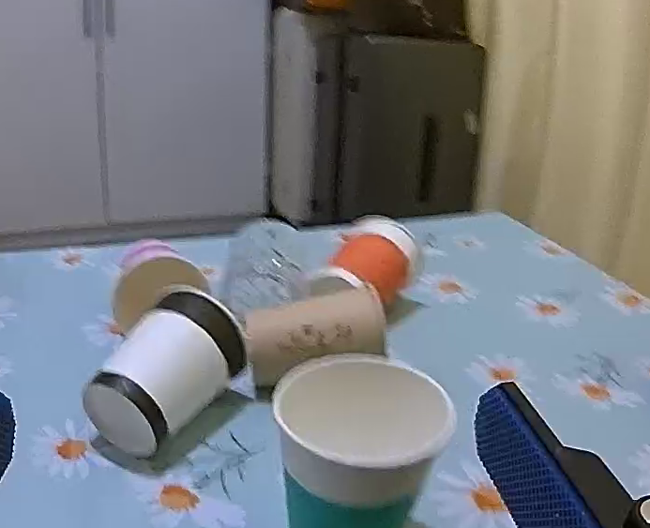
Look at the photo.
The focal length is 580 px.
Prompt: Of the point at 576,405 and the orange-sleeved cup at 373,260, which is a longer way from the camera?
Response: The orange-sleeved cup at 373,260

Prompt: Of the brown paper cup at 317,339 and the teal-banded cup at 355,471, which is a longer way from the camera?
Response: The brown paper cup

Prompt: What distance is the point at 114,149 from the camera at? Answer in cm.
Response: About 161.5 cm

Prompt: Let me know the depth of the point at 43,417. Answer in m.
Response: About 0.334 m

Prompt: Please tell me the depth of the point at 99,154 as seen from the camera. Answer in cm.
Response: About 160.3 cm

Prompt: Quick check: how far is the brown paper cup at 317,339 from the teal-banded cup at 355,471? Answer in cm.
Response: About 16.5 cm

